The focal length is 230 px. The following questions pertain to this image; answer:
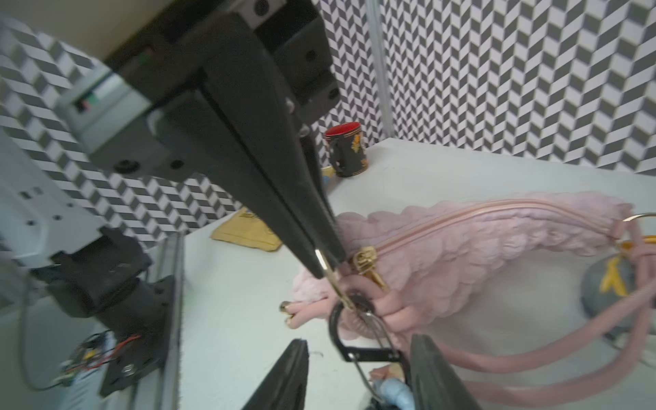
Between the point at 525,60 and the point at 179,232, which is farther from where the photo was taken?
the point at 179,232

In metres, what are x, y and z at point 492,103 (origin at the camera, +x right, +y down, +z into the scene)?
(0.337, -0.218, 0.496)

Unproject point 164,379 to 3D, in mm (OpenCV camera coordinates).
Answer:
(-205, 186, 271)

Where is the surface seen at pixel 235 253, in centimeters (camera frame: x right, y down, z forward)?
(-19.5, 7.7, 44.0)

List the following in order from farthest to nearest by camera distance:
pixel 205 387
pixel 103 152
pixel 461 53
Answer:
pixel 461 53, pixel 205 387, pixel 103 152

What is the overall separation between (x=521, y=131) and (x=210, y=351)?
651mm

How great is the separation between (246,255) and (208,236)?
0.529ft

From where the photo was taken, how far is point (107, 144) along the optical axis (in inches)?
2.98

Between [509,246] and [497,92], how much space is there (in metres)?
0.451

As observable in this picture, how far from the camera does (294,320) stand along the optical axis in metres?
0.154

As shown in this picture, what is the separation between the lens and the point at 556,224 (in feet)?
0.550

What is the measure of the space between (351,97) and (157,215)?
613mm

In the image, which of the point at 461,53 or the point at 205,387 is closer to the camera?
the point at 205,387

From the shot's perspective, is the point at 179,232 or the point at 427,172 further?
the point at 179,232

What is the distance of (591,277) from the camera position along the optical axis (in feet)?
0.742

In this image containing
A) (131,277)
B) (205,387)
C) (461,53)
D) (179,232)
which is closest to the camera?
(205,387)

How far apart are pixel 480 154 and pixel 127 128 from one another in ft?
1.947

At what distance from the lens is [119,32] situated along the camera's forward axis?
0.065 meters

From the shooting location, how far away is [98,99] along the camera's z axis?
73 mm

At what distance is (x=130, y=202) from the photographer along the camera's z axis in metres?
0.525

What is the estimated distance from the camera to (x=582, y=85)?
37.7 cm

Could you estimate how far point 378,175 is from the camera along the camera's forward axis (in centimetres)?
56.2

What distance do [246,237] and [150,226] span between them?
0.972 feet
